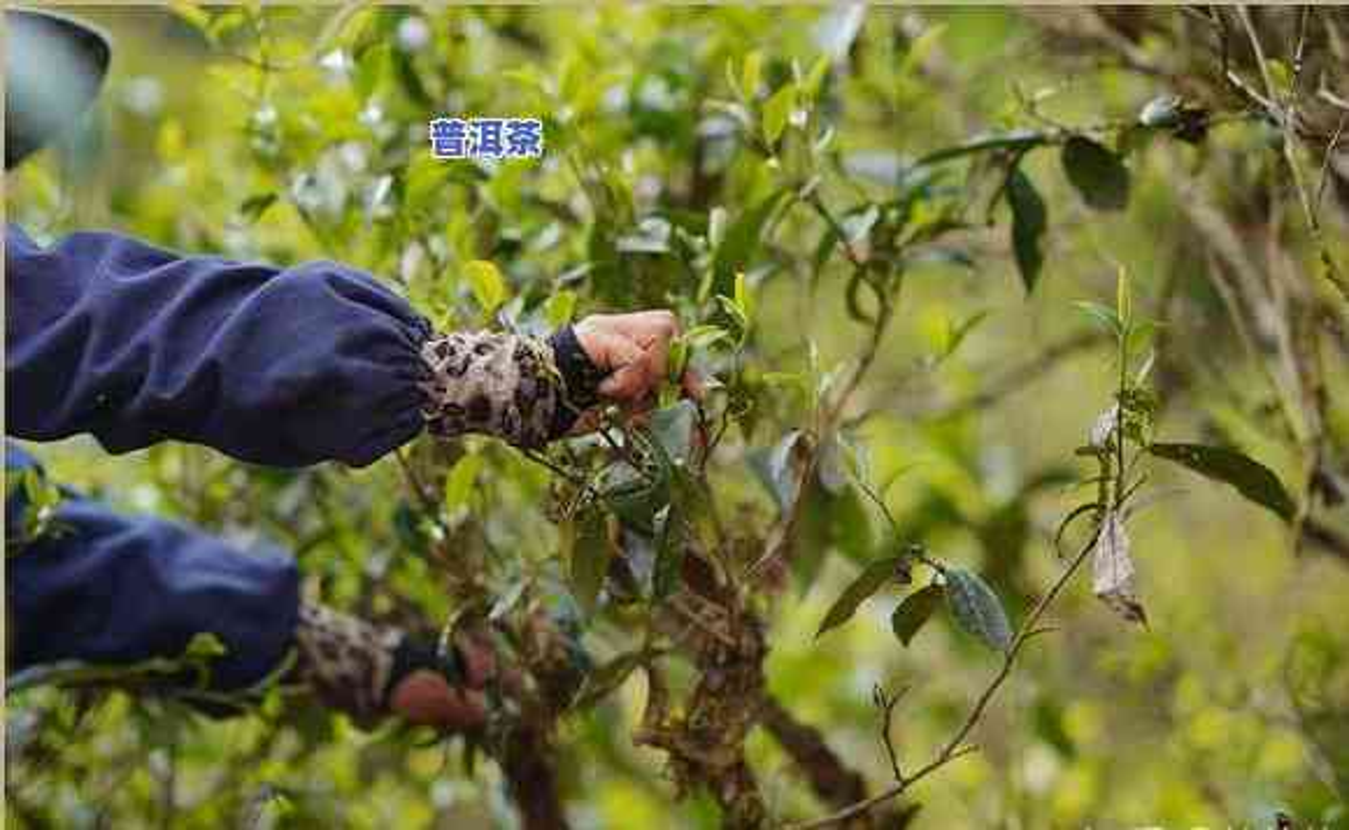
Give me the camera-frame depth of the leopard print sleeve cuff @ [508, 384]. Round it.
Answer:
160 cm.
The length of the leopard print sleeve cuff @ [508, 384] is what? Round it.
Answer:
10 cm.
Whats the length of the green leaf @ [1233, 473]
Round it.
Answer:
10 cm.
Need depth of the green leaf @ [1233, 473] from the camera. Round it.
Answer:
170 cm.
